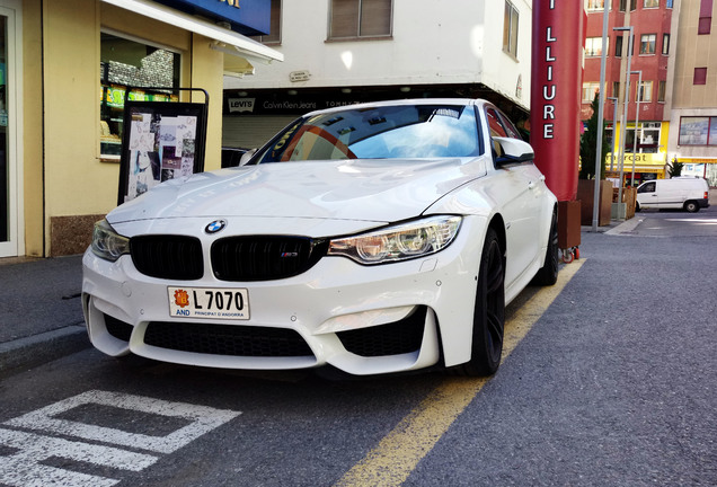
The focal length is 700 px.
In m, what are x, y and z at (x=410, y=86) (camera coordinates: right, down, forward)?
(1.29, -3.86, 17.16)

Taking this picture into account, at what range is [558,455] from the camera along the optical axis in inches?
104

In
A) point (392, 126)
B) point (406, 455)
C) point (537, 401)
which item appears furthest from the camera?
point (392, 126)

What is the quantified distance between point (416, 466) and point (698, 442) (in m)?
1.15

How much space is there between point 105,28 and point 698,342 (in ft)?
24.3

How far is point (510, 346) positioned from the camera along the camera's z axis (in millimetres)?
4285

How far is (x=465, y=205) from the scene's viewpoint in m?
3.28

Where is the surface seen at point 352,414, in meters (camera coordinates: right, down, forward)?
(-0.03, 0.76, 3.10)

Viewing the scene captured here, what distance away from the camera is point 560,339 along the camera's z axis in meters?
4.50

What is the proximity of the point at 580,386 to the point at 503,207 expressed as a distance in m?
1.04

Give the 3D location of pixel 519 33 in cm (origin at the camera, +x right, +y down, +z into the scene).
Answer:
(461, -603, 2005)

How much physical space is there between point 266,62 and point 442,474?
384 inches

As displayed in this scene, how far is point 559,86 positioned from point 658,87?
41947mm

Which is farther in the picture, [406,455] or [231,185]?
[231,185]

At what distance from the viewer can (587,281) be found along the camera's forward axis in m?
7.01

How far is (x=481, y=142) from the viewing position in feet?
14.1

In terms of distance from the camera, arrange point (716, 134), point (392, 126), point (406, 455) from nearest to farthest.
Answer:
point (406, 455) → point (392, 126) → point (716, 134)

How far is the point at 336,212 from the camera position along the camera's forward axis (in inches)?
121

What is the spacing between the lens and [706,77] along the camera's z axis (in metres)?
47.1

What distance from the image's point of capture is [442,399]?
3303 millimetres

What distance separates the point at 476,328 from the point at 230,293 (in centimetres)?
115

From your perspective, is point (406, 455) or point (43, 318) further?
point (43, 318)

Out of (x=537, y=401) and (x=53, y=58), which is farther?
(x=53, y=58)
